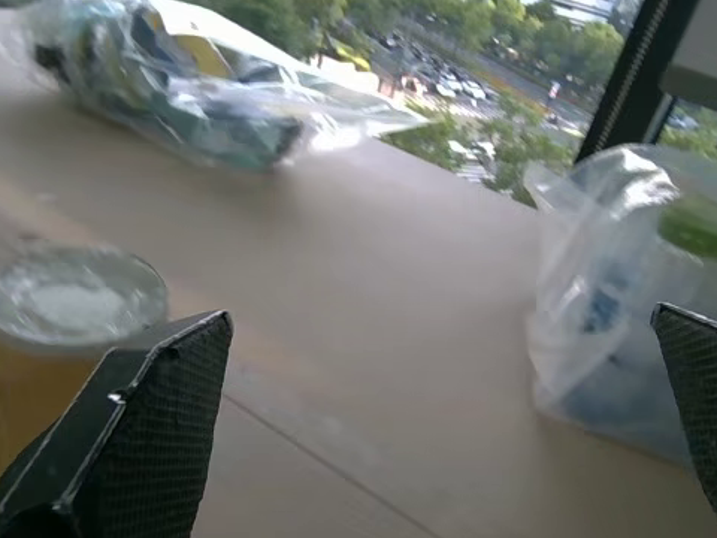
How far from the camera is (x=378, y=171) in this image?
1.824 feet

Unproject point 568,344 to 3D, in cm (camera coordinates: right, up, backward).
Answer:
(11.0, -4.0, -30.8)

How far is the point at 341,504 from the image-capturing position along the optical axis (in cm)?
24.0

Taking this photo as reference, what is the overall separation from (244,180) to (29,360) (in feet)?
1.05

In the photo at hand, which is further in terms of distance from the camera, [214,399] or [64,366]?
[64,366]

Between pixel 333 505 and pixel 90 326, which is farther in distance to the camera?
pixel 333 505

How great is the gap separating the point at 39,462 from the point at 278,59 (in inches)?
20.35

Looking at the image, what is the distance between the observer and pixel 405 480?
0.26m

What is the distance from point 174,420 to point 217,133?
1.344 ft

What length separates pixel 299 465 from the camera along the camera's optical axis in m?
0.25

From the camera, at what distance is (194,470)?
0.09 meters

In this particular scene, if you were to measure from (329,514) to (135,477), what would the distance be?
180mm

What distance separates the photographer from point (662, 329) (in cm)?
10.0

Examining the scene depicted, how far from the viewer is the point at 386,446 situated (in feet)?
0.89

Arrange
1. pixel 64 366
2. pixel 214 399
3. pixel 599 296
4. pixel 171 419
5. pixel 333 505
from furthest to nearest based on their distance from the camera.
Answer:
pixel 599 296
pixel 333 505
pixel 64 366
pixel 214 399
pixel 171 419

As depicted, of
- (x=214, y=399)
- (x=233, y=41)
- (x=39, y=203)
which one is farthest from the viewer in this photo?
(x=233, y=41)

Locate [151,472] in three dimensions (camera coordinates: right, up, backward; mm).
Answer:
(-25, -25, -74)

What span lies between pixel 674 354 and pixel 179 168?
0.42 m

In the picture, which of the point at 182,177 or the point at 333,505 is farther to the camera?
the point at 182,177

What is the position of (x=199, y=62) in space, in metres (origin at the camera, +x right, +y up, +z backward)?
(-0.131, 0.170, -0.492)

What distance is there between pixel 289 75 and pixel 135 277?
36.5cm

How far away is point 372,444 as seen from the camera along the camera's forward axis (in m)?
0.27

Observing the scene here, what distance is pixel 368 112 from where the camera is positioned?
0.51 metres
